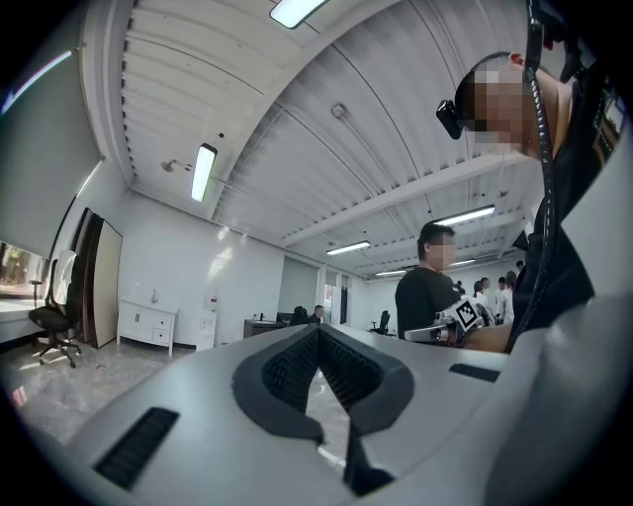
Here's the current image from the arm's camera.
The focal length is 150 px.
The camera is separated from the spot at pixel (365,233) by 347.6 cm.
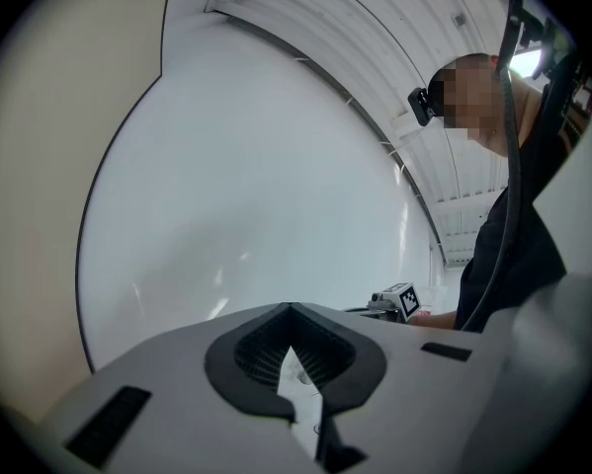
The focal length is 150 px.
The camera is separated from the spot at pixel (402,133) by 116.3 cm.
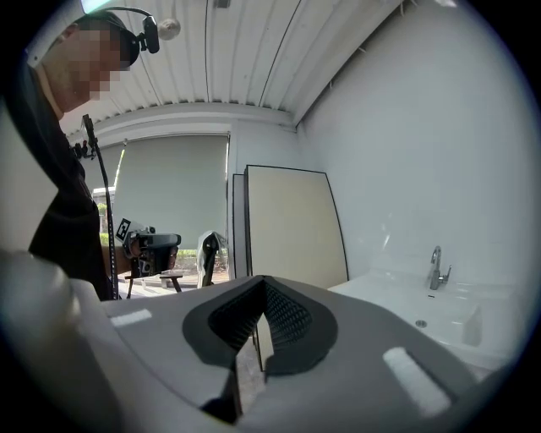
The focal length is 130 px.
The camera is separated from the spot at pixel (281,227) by 105.0 cm.
